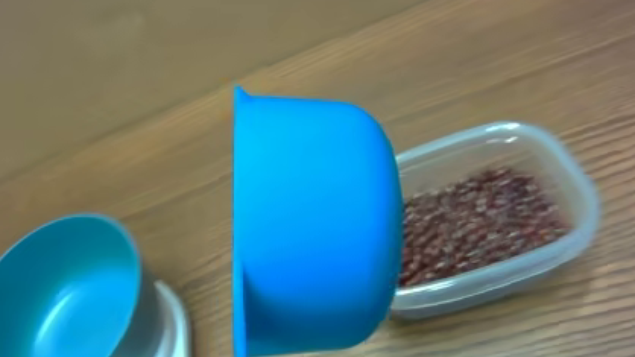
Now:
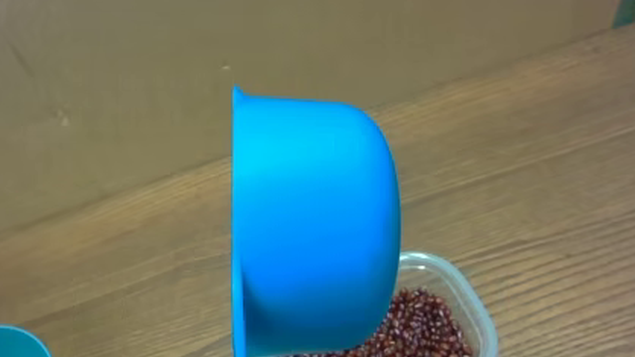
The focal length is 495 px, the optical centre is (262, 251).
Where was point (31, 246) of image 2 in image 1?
[105, 156]
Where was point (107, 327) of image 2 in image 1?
[181, 225]
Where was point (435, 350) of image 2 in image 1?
[522, 226]
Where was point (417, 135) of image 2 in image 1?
[504, 14]
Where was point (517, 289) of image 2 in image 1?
[619, 167]
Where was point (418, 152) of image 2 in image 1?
[505, 31]
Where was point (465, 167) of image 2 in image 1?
[561, 43]
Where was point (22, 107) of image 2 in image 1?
[88, 9]
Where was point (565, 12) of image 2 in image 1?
out of view
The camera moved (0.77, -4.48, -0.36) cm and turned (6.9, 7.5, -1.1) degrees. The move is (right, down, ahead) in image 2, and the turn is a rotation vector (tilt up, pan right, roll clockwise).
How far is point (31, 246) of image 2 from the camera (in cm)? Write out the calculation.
Match in image 1: (105, 156)
Lens distortion: small
Without the rotation = (105, 156) rotated by (-6.9, -7.5, 1.1) degrees = (35, 210)
Shift in y = 210 - 246 = -36 px
Pixels from centre = 210 - 251 = -41 px
Depth = (focal length * move down - pixels from centre * move ahead) / shift = (495 * (-4.48) - (-41) * (-0.36)) / (-36) = (-2217.6 - 14.76) / (-36) = -2232.36 / (-36) = 62.0 cm
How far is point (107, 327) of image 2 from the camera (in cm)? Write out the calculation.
Match in image 1: (181, 225)
Lens distortion: small
Without the rotation = (181, 225) rotated by (-6.9, -7.5, 1.1) degrees = (112, 283)
Shift in y = 283 - 327 = -44 px
Pixels from centre = 283 - 251 = 32 px
Depth = (focal length * move down - pixels from centre * move ahead) / shift = (495 * (-4.48) - 32 * (-0.36)) / (-44) = (-2217.6 - (-11.52)) / (-44) = -2206.08 / (-44) = 50.1 cm
